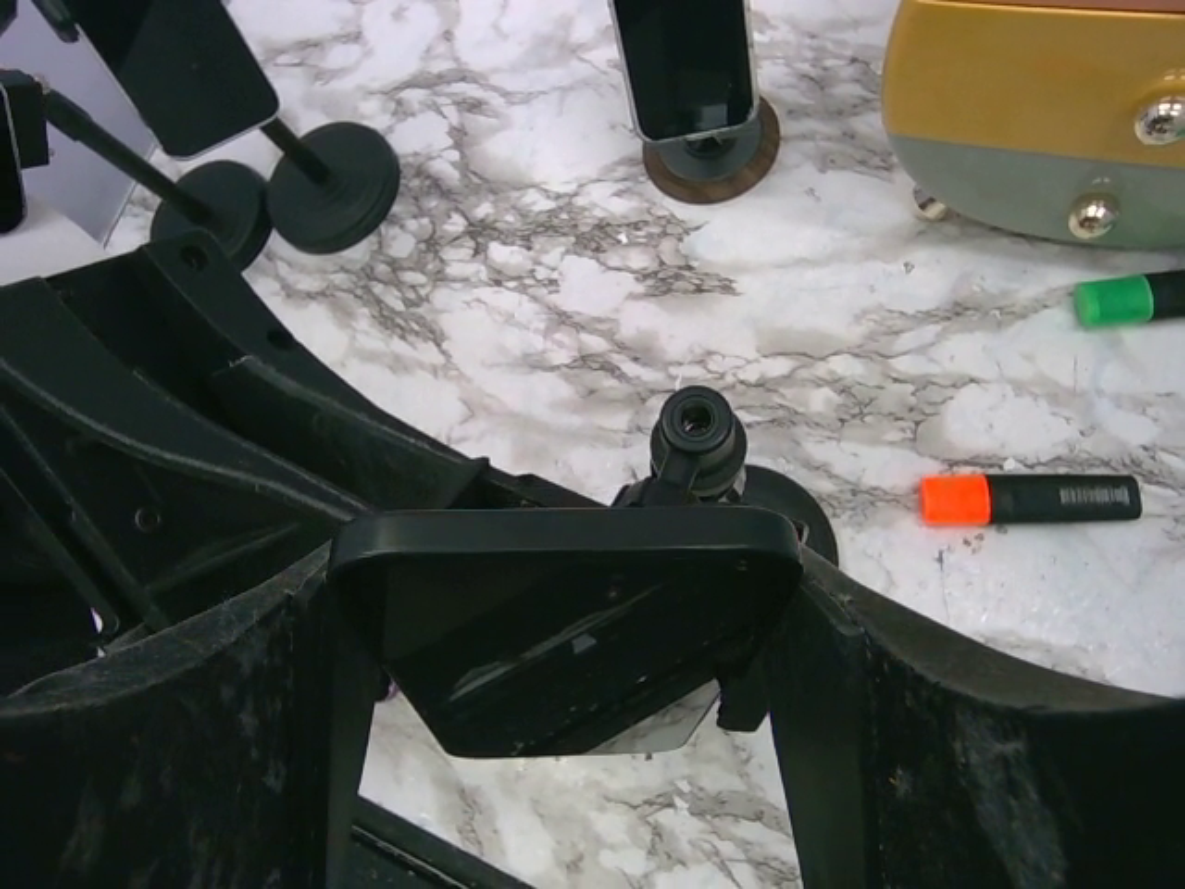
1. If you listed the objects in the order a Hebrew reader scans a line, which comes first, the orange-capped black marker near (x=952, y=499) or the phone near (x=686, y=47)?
the orange-capped black marker
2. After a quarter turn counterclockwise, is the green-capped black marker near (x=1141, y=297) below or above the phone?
above
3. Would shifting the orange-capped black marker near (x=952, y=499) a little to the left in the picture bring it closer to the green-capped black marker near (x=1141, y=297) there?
no
